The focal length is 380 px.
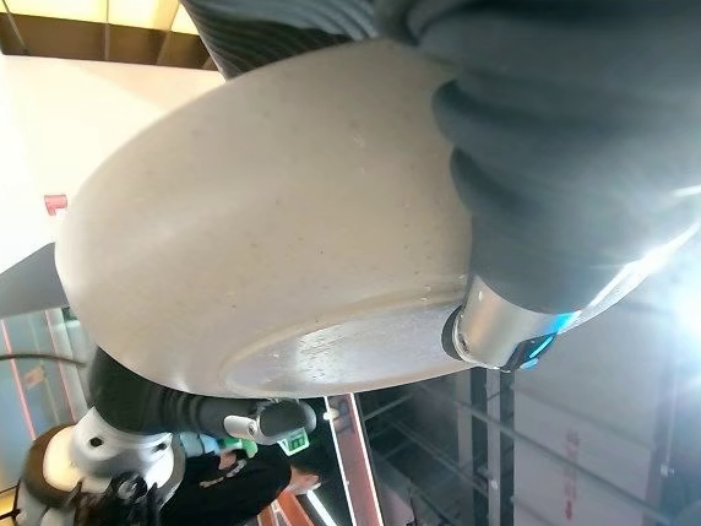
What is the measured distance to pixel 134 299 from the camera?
118 mm

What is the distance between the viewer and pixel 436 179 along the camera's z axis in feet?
0.225

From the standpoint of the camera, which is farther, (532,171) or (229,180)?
(229,180)

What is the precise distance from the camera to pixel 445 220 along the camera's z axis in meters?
0.072

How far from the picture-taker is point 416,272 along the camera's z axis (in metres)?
0.110

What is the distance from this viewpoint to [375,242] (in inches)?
4.08

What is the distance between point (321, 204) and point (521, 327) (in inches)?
1.95

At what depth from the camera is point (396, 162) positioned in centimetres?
6.9

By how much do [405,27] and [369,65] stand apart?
0.058 ft

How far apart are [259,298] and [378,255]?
36mm

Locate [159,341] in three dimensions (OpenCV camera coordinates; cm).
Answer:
(-6.4, 2.6, 13.0)

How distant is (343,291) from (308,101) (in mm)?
55

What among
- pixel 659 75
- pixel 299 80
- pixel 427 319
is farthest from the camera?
pixel 427 319

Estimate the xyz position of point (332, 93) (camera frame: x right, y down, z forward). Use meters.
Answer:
(-0.003, -0.028, 0.065)

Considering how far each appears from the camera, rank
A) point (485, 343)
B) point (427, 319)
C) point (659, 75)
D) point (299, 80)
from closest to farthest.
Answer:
point (659, 75) → point (299, 80) → point (485, 343) → point (427, 319)

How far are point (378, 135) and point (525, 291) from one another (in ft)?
0.122

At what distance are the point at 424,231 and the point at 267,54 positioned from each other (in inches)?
1.81

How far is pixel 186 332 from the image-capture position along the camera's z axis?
0.411 feet

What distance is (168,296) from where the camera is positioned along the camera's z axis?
115 millimetres

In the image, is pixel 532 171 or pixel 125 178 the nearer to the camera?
pixel 532 171

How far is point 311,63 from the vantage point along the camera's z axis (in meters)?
0.064

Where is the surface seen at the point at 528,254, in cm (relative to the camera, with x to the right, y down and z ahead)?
(2.9, -0.1, 6.1)

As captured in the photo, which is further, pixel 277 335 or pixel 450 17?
pixel 277 335
